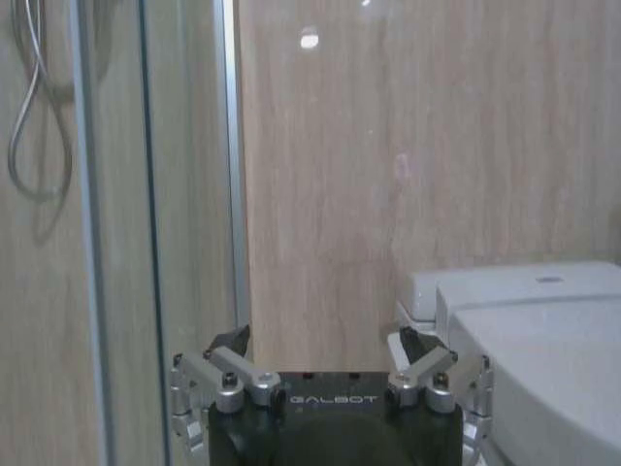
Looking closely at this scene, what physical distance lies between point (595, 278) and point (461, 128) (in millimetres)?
356

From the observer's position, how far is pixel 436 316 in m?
0.553

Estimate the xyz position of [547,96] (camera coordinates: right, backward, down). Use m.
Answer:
(0.562, -0.750, -0.257)

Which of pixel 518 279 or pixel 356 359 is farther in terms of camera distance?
pixel 356 359

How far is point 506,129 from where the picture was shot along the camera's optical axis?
75.4cm

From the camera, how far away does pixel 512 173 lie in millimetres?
759

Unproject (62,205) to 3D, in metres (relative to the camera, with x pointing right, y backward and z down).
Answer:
(-0.641, -0.798, -0.064)

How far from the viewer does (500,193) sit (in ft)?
2.502

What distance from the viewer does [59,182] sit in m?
0.794

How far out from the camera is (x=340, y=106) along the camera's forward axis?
776 millimetres

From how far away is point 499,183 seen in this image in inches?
29.97

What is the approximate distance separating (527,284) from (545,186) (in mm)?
338

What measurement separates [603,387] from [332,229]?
531 mm

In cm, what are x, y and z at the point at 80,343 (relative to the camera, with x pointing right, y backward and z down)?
(-60.2, -80.5, 20.1)

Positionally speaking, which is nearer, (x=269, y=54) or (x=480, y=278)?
(x=480, y=278)

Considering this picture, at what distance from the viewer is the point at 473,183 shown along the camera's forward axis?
762 mm

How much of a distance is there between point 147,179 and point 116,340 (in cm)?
16.7

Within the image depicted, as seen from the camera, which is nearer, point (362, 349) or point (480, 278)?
point (480, 278)

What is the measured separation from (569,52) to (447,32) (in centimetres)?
29.4

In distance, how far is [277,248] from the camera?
798 mm

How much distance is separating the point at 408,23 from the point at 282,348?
26.17 inches
